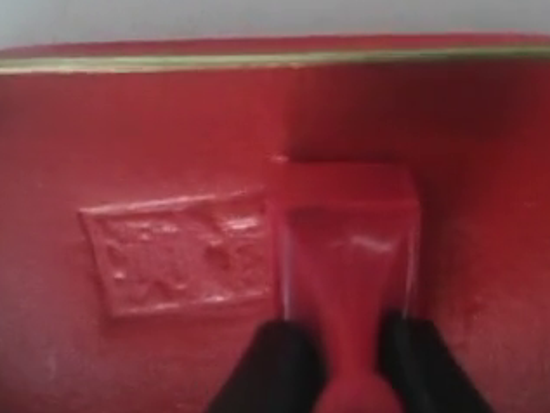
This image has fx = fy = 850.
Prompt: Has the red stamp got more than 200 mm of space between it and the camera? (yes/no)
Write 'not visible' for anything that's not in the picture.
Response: No.

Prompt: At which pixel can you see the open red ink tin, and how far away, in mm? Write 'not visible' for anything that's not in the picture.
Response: (x=304, y=58), 130 mm

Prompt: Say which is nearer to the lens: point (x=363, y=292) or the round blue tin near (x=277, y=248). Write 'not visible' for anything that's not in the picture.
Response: not visible

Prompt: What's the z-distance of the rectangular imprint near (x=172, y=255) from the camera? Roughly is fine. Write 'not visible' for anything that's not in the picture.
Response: 147 mm.

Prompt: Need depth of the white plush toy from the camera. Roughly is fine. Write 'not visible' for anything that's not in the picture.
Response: not visible

